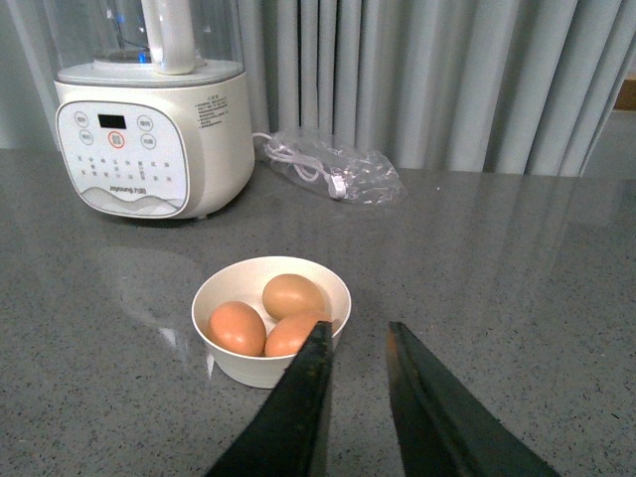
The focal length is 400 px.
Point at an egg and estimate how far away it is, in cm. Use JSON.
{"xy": [235, 325], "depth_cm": 28.6}
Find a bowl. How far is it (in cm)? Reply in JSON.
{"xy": [241, 282], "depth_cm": 34.4}
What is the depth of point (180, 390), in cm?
28.8
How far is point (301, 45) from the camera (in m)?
0.62
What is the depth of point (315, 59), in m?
0.63
